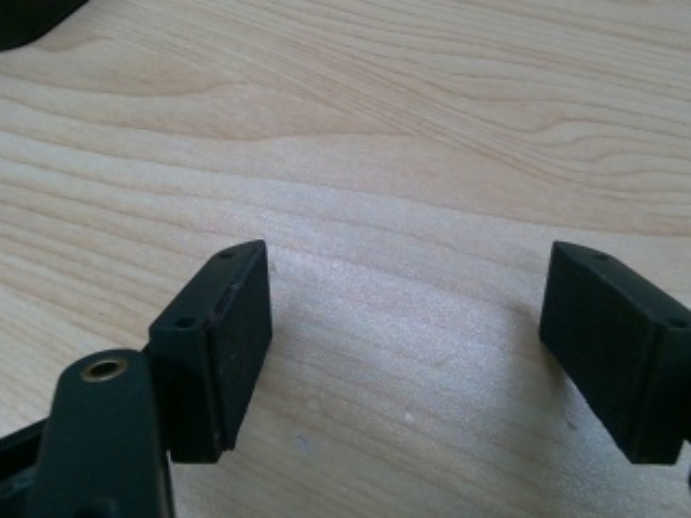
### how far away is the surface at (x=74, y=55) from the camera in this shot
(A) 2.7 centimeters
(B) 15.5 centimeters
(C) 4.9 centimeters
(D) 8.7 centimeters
(B) 15.5 centimeters

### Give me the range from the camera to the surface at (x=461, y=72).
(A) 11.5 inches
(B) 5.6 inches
(B) 5.6 inches

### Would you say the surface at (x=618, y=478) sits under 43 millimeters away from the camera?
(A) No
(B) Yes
(A) No

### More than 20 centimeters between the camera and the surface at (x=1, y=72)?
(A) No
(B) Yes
(A) No

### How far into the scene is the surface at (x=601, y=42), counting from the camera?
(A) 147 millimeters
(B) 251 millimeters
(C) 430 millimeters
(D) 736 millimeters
(A) 147 millimeters

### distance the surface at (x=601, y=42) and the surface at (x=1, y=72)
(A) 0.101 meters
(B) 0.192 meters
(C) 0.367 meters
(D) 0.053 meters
(B) 0.192 meters

